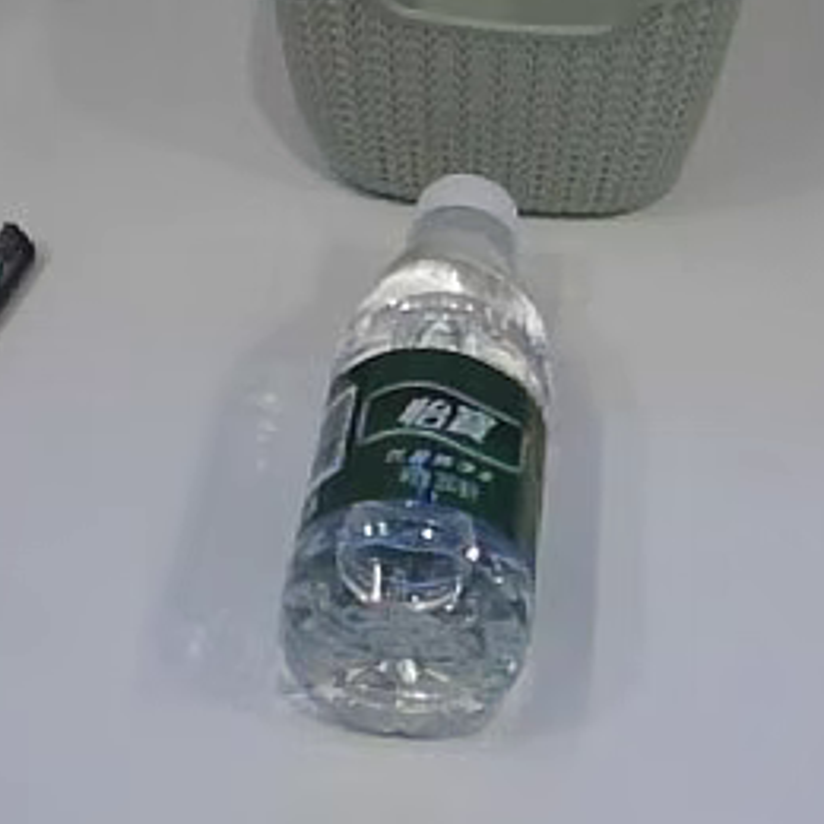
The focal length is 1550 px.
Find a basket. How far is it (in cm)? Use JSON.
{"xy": [530, 42], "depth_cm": 45.6}
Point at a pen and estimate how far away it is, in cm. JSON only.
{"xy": [4, 264], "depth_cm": 47.5}
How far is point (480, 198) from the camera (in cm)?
45.7
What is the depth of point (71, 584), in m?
0.412
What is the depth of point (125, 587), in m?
0.412
